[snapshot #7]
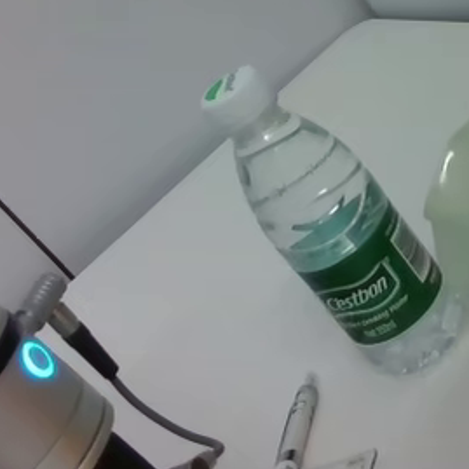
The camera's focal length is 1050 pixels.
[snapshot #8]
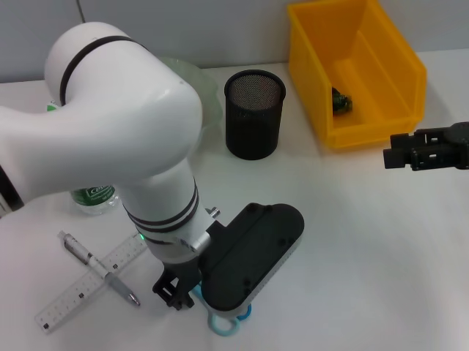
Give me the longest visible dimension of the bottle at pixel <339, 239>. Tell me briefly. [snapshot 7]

Looks like 7.1 inches.

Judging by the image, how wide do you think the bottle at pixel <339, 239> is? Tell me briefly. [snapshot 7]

Something like 2.3 inches.

